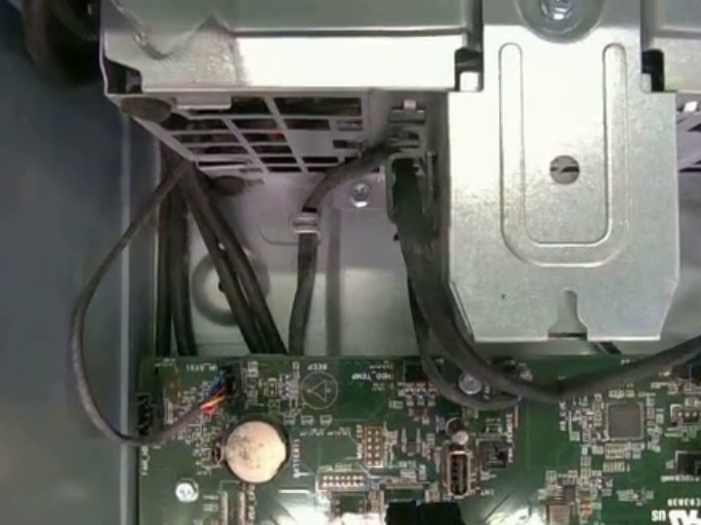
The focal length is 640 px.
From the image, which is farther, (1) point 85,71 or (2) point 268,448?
(2) point 268,448

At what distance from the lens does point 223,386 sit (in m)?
0.195

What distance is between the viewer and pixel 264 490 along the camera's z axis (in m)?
0.210

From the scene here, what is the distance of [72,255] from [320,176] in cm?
8.6

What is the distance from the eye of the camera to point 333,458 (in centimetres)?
21.0

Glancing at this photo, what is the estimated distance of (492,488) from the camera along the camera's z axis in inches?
8.14

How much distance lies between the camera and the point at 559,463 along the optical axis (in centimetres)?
20.6

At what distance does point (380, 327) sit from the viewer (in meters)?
0.225

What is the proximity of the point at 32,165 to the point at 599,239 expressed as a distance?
0.426 feet

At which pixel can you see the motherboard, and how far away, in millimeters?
(624, 455), 206 millimeters

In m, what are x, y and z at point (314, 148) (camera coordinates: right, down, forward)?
(-0.010, -0.033, 0.189)

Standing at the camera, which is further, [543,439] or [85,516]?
[543,439]

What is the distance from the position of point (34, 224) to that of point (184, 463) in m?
0.098

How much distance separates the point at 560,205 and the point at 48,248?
12.3 centimetres

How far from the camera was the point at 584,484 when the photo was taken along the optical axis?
0.206m

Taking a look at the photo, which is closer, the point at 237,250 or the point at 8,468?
the point at 8,468

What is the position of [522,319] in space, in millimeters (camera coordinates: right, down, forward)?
(36, 12, 129)

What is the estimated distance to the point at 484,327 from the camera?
0.425ft
